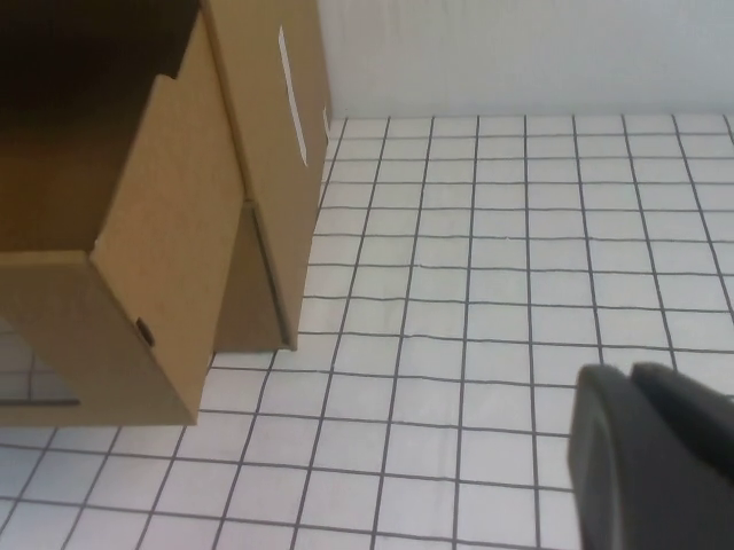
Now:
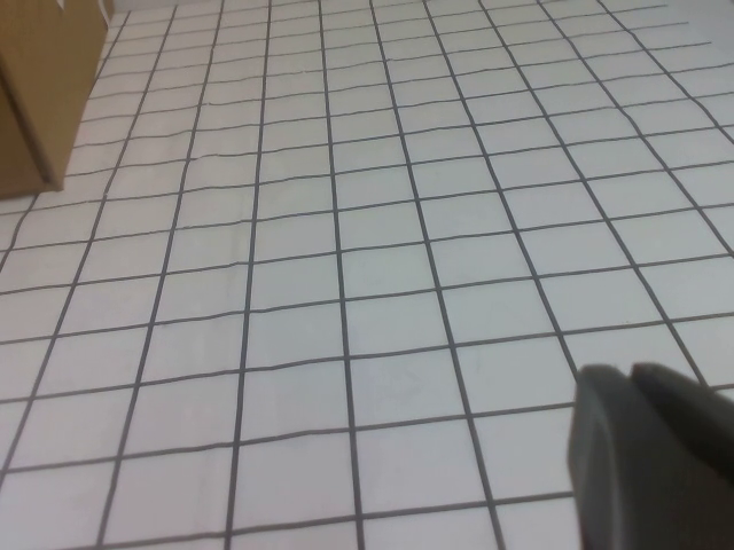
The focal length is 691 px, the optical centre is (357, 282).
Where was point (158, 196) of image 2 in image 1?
[377, 379]
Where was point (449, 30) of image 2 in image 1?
[654, 206]
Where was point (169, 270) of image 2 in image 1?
[387, 473]
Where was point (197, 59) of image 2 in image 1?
[409, 199]
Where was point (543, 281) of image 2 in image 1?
out of view
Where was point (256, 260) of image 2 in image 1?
[462, 480]
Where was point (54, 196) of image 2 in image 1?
[289, 356]
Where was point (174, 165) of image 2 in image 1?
[390, 341]
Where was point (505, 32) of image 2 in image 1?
[711, 221]
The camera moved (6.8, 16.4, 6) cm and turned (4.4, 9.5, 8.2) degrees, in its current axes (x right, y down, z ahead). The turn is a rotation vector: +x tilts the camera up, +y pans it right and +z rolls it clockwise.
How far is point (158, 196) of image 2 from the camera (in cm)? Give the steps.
In image 1: (377, 379)
Lens distortion: small
Corrected for the turn = (377, 379) rotated by (-4.4, -9.5, -8.2) degrees = (280, 439)
Disparity in y = 439 - 196 = 243 px
Pixels from centre = 439 - 282 = 157 px
Depth = (focal length · move down - pixels from centre · move ahead) / disparity = (691 · 16.4 - 157 · 6) / 243 = (11332.4 - 942) / 243 = 10390.4 / 243 = 42.8 cm
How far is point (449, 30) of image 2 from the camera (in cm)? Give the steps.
In image 1: (654, 206)
Lens distortion: small
Corrected for the turn = (654, 206) rotated by (-4.4, -9.5, -8.2) degrees = (516, 231)
Disparity in y = 231 - 30 = 201 px
Pixels from centre = 231 - 282 = -51 px
Depth = (focal length · move down - pixels from centre · move ahead) / disparity = (691 · 16.4 - (-51) · 6) / 201 = (11332.4 - (-306)) / 201 = 11638.4 / 201 = 57.9 cm
